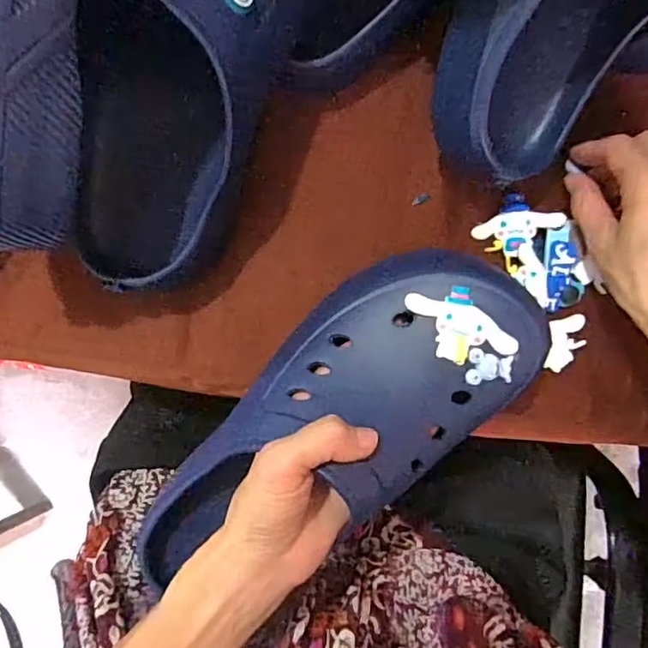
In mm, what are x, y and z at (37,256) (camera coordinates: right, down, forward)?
(-192, -45, 381)

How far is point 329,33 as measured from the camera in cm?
35.6

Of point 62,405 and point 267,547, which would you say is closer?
point 267,547

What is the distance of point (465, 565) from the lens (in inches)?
17.03

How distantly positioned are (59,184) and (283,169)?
155mm

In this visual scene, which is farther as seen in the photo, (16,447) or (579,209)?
(16,447)

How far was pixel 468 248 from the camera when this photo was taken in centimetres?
39.0

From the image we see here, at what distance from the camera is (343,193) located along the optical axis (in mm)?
393

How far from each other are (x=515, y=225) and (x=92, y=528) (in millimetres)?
408

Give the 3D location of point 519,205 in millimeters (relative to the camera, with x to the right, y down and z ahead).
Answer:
(133, -81, 386)

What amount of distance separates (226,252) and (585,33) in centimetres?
26.7

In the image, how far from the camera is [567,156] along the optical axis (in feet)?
1.278

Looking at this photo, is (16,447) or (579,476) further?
(16,447)

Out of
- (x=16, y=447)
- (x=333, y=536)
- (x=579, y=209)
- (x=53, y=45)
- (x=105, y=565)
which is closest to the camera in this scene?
(x=53, y=45)

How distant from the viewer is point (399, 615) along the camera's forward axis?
1.374 ft

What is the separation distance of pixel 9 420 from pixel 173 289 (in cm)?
82.2

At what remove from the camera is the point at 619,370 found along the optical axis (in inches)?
15.03

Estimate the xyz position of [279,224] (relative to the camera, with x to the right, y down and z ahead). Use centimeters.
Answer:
(-3.0, -6.9, 39.2)

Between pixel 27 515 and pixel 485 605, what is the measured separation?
84.9cm

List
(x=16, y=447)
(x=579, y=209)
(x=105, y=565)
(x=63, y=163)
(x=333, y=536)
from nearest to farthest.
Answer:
(x=63, y=163)
(x=333, y=536)
(x=579, y=209)
(x=105, y=565)
(x=16, y=447)

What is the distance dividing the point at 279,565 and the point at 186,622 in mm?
56

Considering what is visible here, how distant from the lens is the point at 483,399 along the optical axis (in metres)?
0.316

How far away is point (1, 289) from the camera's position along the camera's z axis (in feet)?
1.262
